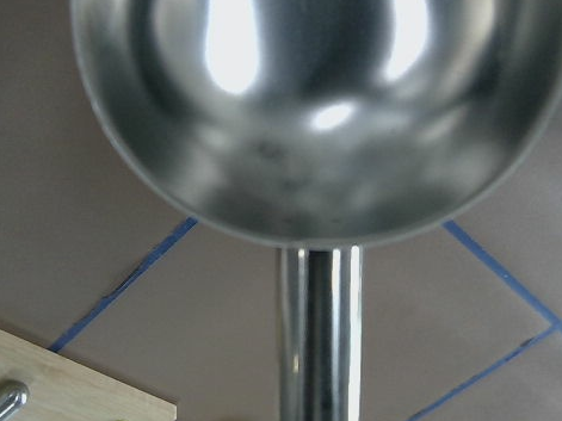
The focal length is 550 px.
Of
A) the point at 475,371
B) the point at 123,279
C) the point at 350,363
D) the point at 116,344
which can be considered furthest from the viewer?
the point at 475,371

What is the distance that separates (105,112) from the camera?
0.12 metres

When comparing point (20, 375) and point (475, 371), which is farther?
point (475, 371)

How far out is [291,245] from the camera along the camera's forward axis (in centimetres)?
11.2

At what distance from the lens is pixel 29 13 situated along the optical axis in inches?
13.30

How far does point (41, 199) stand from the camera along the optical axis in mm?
418

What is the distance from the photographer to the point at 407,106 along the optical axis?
5.26 inches

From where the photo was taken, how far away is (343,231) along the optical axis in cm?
11.7

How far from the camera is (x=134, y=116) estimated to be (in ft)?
0.41

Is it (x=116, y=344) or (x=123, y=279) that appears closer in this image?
(x=123, y=279)

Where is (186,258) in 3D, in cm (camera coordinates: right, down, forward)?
(-8.1, 4.1, 47.5)

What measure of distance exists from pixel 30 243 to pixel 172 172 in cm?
36.4

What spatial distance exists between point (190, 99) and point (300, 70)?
2.7cm

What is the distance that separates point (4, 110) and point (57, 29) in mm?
72

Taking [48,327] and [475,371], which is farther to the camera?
[475,371]

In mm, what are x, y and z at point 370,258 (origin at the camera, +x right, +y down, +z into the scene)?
(82, 44, 511)

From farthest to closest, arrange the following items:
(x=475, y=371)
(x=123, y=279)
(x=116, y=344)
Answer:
(x=475, y=371) > (x=116, y=344) > (x=123, y=279)

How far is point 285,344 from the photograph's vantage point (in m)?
0.12

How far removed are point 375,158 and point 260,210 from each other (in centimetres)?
3.1

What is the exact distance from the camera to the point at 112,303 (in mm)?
491

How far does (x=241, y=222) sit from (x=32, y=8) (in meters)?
0.29

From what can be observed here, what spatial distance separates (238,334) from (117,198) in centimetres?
19.3

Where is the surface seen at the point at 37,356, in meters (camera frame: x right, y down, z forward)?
(-0.220, 0.132, 0.496)
